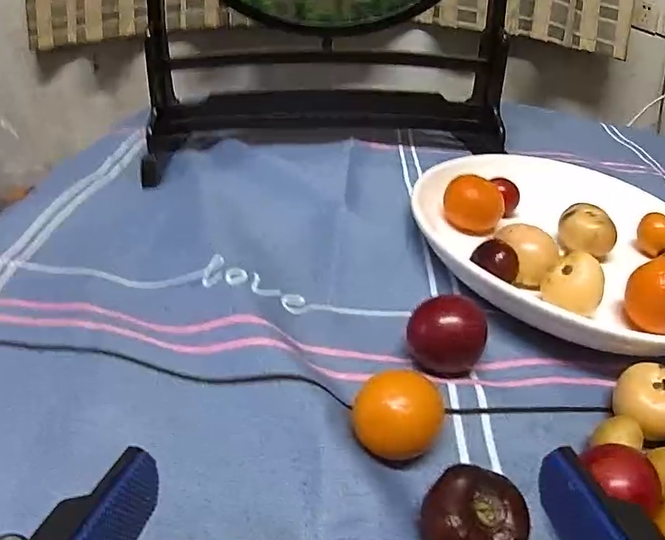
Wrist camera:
Input: I want to know how far pixel (330, 176) is from the camera.
Output: 40.7 cm
Input: Compute the depth of pixel (96, 109) in camera coordinates.
Output: 112.2 cm
Input: What distance is pixel (601, 386) from the camera at?
Output: 21.5 cm
Input: I'd like to know the distance between pixel (96, 109) and pixel (364, 177).
Output: 103.8 cm
